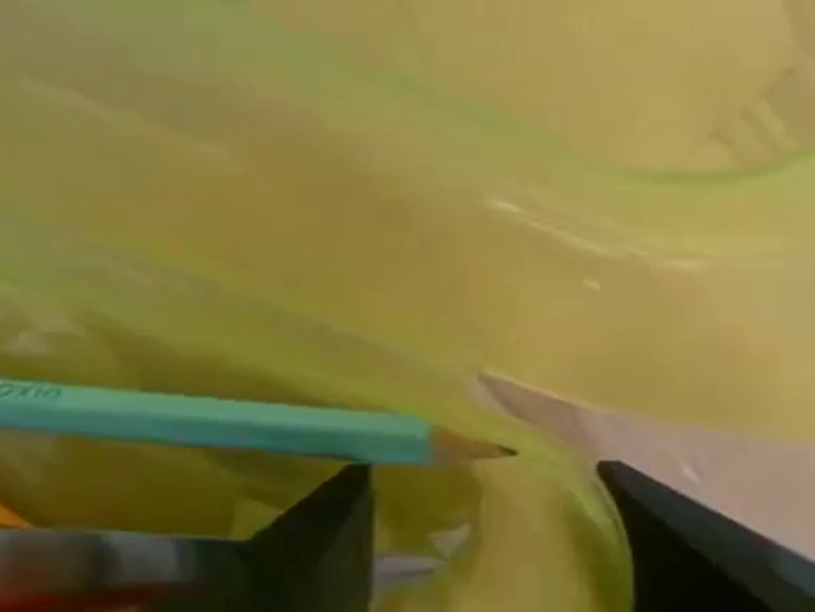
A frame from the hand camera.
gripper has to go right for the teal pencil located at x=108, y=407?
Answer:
no
